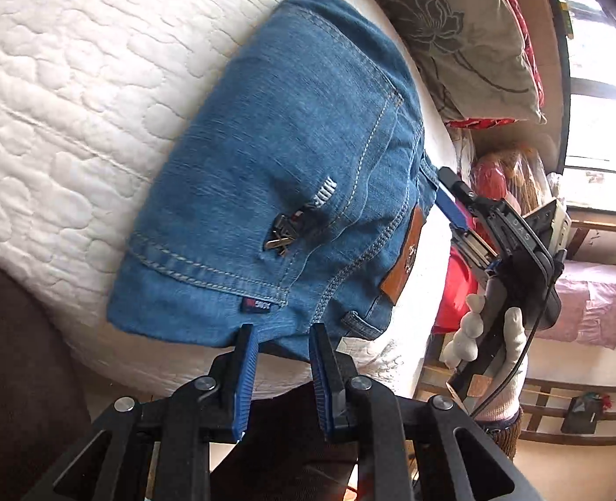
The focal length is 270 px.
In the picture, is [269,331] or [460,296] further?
[460,296]

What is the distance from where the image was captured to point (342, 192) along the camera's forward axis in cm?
14.5

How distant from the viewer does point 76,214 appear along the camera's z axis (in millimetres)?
82

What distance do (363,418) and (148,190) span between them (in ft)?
0.400

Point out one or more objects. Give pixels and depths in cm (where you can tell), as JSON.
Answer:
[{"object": "white quilted bed", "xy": [53, 104]}, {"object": "blue jeans", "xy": [296, 157], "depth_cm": 12.2}]

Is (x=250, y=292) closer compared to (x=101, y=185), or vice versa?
(x=101, y=185)

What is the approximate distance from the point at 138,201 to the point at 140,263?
0.095 feet

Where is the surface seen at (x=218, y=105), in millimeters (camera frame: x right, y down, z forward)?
(-38, -65, 103)

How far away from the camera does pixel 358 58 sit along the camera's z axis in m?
0.131

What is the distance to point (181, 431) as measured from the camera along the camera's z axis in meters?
0.051

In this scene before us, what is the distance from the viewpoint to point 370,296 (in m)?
0.198

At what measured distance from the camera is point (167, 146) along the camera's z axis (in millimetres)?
110

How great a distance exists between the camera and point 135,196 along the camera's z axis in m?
0.101

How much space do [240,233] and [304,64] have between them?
3.61 inches

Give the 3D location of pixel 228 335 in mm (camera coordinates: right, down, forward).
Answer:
(-37, 40, 117)

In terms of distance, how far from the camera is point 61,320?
0.086 meters

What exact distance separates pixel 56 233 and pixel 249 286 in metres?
0.095

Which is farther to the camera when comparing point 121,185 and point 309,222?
point 309,222
